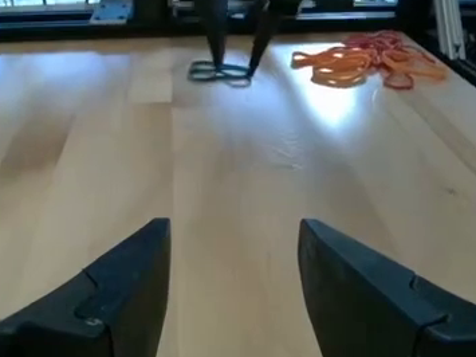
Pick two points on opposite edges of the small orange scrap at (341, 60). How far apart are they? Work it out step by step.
True span ≈ 16.7 cm
Edges: (291, 60), (436, 60)
Apparent span = 436 - 291 = 145 px
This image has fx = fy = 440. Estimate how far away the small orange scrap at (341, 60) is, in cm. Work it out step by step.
Depth = focal length * true span / apparent span = 440 * 16.7 / 145 = 50.7 cm
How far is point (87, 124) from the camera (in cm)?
39.2
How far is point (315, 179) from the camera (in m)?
0.33
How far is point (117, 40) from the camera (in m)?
0.56
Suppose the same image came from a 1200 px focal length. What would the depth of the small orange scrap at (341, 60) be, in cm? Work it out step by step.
Depth = focal length * true span / apparent span = 1200 * 16.7 / 145 = 138.2 cm
